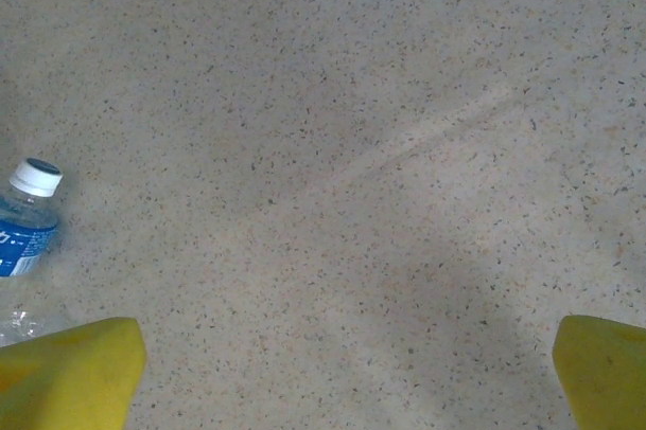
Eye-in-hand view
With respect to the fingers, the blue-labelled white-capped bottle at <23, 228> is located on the left.
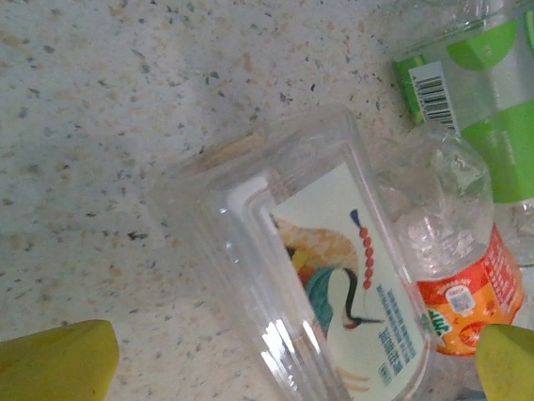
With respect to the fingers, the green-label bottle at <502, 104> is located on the right.
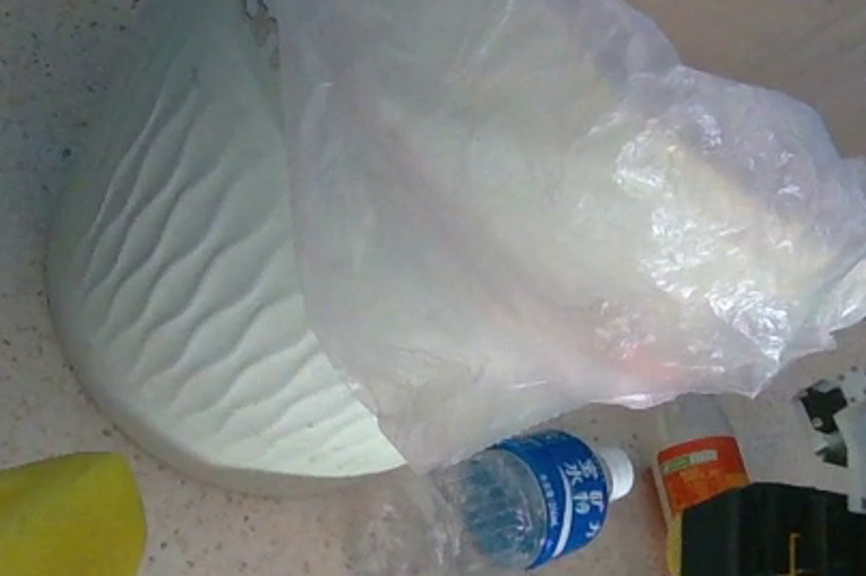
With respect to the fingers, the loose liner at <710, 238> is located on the right.
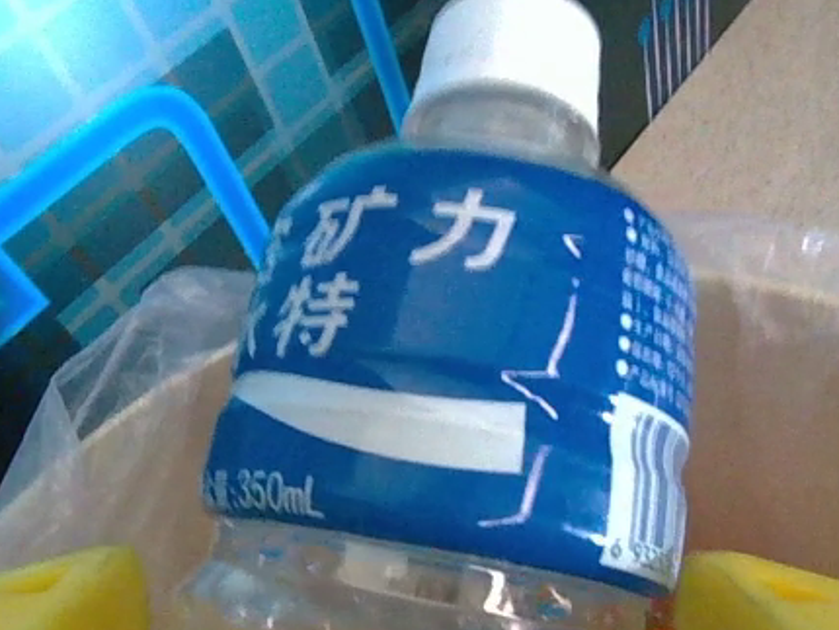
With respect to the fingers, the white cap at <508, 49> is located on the right.
